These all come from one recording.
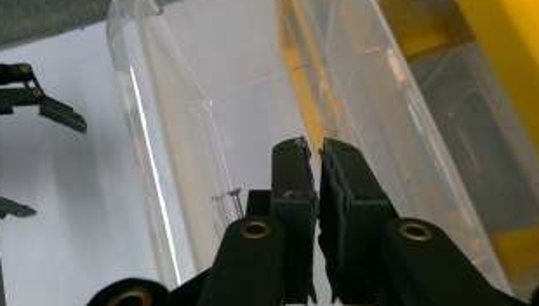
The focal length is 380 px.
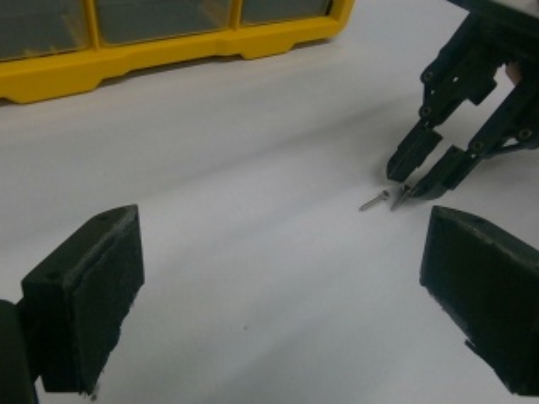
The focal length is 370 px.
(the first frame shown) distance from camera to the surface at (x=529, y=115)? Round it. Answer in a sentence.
The picture puts the surface at (x=529, y=115) at a depth of 3 in.

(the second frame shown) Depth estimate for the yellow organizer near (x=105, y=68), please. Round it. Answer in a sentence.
From the lens, the yellow organizer near (x=105, y=68) is about 11 in away.

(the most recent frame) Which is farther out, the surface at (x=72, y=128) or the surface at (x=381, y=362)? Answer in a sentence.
Of the surface at (x=72, y=128) and the surface at (x=381, y=362), the camera is farther from the surface at (x=72, y=128).

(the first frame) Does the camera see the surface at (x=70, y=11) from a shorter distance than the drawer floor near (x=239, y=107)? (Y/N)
N

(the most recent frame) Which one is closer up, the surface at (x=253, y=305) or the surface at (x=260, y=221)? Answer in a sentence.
Of the two, the surface at (x=253, y=305) and the surface at (x=260, y=221), the one nearest the camera is the surface at (x=253, y=305).

